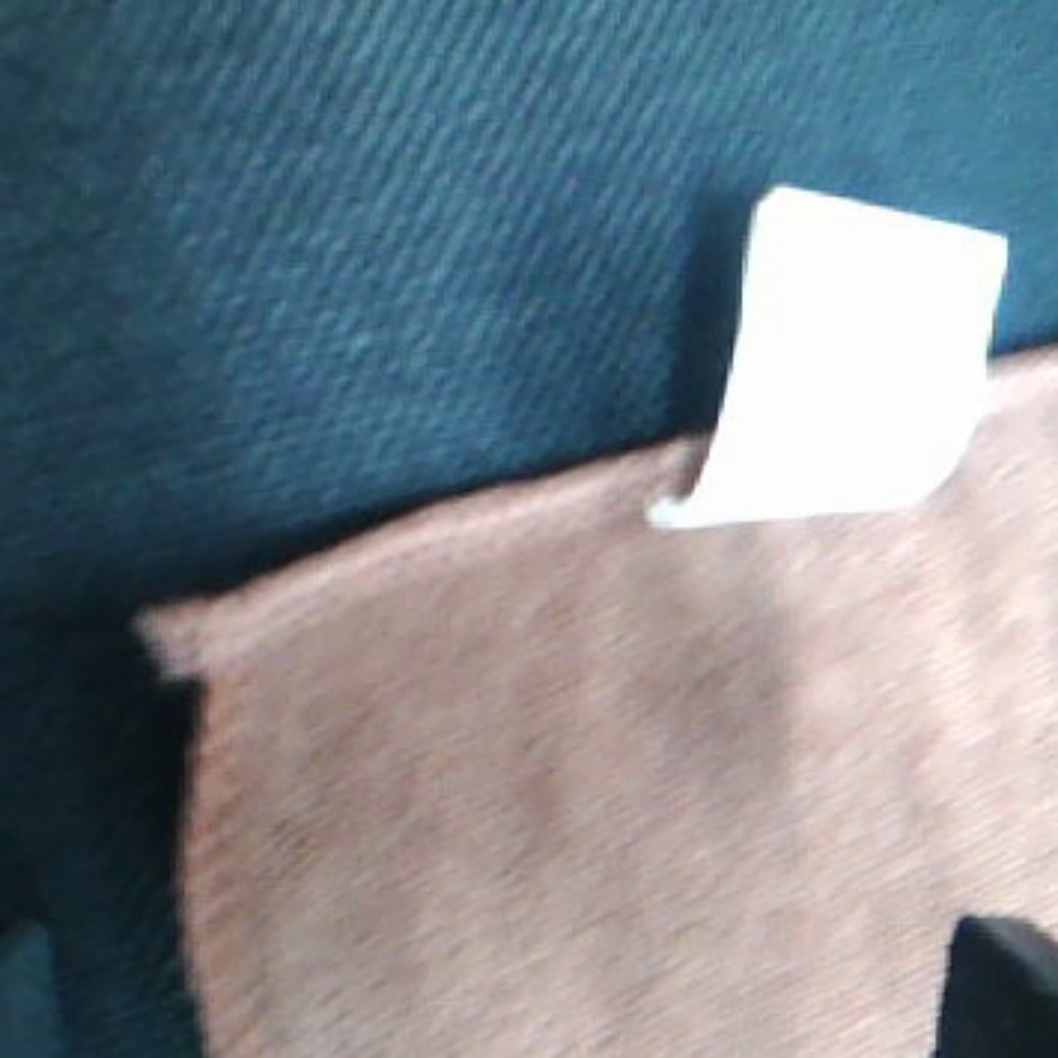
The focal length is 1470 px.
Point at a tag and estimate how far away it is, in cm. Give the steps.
Pixel: (868, 302)
Edge pixels: (796, 517), (903, 213)
Size in pixels = √((903 − 796)² + (517 − 213)²) = 322 px
Physical size ≈ 3.0 cm
Distance from the camera = focal length × physical size ÷ size in pixels = 1470 × 3.0 ÷ 322 = 13.7 cm
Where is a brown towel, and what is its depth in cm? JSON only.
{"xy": [597, 824], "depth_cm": 12.9}
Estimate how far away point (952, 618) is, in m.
0.146
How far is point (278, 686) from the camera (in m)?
0.122
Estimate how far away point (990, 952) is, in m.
0.110
